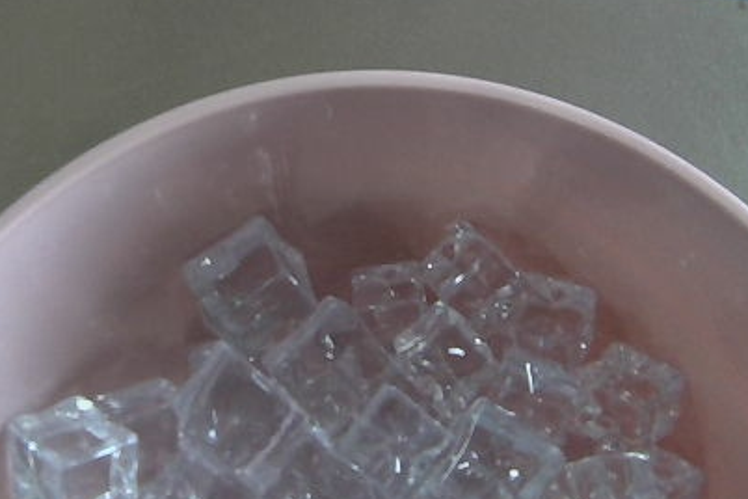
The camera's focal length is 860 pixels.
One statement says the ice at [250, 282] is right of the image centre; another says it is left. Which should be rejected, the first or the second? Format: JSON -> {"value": "the first"}
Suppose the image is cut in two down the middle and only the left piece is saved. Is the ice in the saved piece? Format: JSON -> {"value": "yes"}
